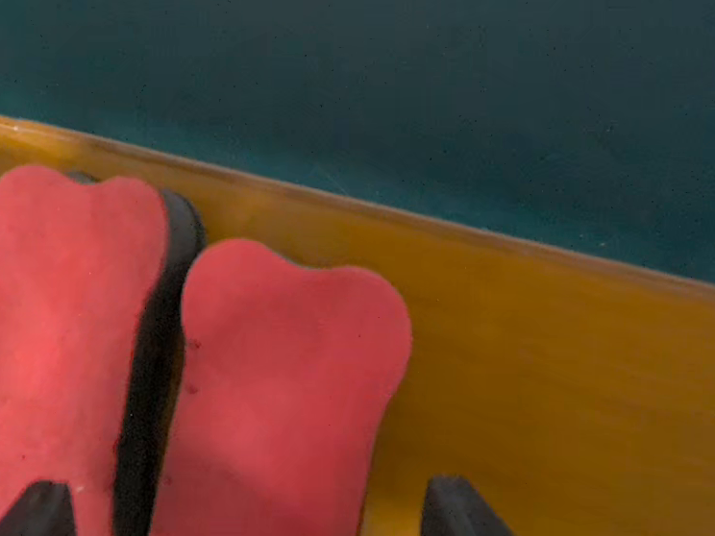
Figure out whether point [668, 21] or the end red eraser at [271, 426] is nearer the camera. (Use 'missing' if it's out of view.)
Pretty sure it's the end red eraser at [271, 426].
